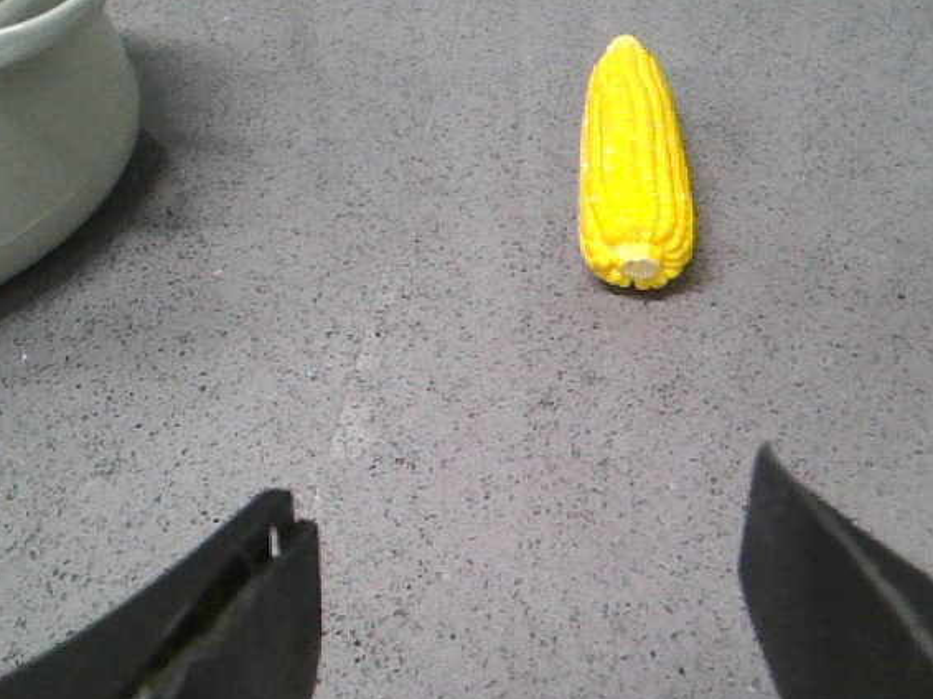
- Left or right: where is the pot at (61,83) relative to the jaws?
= left
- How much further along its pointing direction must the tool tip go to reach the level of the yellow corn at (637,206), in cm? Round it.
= 25
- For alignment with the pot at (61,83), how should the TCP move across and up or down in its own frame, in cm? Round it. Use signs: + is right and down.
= [-20, -4]
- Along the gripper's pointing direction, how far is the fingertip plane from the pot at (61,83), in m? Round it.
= 0.26
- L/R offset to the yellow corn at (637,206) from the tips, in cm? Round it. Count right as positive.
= 5
